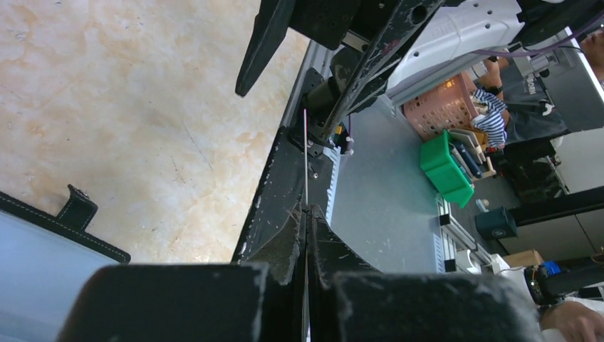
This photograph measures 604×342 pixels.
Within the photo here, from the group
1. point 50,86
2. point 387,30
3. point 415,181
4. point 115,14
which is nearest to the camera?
point 387,30

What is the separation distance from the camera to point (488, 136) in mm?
813

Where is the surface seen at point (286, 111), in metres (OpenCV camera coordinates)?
(-0.033, -0.097, 0.501)

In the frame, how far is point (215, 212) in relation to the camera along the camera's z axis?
1.113ft

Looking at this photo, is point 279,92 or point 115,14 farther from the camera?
point 279,92

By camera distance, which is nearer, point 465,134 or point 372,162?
point 372,162

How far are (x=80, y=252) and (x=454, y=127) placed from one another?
0.854 m

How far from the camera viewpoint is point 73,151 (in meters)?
0.260

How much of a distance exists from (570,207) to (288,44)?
153.38 inches

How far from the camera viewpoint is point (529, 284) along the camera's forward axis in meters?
0.788

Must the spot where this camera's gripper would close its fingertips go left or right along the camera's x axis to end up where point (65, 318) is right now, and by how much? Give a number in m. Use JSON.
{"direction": "left", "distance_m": 0.171}

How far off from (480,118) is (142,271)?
90.1cm

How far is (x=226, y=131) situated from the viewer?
0.392m

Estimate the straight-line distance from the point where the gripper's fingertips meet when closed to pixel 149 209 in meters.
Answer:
0.204

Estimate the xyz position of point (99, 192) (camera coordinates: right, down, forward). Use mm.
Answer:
(-179, 18, 263)

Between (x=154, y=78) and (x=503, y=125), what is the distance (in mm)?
832

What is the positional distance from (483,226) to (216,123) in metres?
3.529

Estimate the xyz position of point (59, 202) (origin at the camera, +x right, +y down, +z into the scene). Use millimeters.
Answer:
(-196, 25, 240)

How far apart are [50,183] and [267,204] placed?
0.723ft

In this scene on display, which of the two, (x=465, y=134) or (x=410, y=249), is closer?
(x=410, y=249)

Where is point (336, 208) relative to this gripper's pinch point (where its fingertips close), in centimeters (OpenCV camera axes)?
(4.7, 4.1, 34.7)

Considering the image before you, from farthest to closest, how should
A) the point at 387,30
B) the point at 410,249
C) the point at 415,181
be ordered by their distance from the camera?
1. the point at 415,181
2. the point at 410,249
3. the point at 387,30

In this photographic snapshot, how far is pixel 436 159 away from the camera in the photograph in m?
0.787

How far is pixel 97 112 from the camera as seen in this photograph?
0.937 ft

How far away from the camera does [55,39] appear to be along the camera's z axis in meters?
0.282

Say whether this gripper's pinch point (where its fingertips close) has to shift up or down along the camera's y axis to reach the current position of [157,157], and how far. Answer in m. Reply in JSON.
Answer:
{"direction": "up", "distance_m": 0.034}

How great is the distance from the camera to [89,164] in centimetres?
26.6
